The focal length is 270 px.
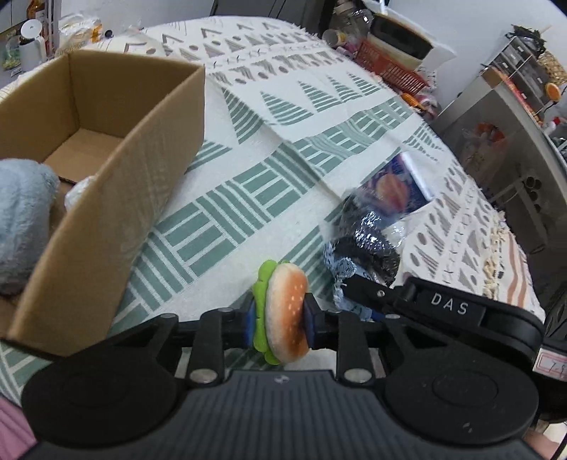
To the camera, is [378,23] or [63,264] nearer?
[63,264]

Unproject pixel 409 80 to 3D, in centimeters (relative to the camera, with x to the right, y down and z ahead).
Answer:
(30.9, -37.4, 49.9)

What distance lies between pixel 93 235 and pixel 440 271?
0.33 metres

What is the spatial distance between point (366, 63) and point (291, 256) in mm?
538

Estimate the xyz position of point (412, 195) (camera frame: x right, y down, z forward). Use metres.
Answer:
(0.113, -0.035, 0.204)

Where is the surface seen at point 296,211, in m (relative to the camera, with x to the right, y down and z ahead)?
(0.013, -0.021, 0.230)

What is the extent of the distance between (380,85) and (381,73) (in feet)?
0.18

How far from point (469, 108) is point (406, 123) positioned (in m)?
0.22

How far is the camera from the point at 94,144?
0.19 metres

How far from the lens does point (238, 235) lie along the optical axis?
0.664ft

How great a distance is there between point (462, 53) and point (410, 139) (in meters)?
0.65

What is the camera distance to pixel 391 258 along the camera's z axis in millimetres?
195

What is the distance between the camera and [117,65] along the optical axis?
0.15 meters

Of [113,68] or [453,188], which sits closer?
[113,68]

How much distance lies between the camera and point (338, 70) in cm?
42.4

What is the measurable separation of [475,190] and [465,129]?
1.443 feet

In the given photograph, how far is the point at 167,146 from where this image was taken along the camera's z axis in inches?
5.56

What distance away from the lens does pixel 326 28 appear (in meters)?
0.58

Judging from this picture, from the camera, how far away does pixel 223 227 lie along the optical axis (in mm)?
201

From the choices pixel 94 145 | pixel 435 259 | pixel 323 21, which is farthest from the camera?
pixel 323 21

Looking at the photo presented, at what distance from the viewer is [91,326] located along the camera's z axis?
0.327 feet

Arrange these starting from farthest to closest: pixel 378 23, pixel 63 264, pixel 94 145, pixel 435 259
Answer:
pixel 378 23
pixel 435 259
pixel 94 145
pixel 63 264

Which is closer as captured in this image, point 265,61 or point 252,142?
point 252,142
